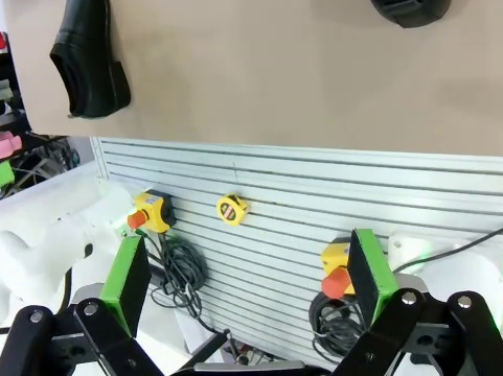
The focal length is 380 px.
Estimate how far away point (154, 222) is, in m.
0.84
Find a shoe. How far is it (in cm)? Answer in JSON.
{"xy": [94, 78], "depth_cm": 54.2}
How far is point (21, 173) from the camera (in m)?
3.07
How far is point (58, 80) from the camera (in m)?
0.75
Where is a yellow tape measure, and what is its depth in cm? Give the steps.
Location: (232, 209)
Edge pixels: (221, 198), (242, 219)
Apparent size = sqrt((242 - 221)^2 + (219 - 198)^2) = 30 px
True size ≈ 5.7 cm
Depth = focal length * true size / apparent size = 380 * 5.7 / 30 = 72.2 cm
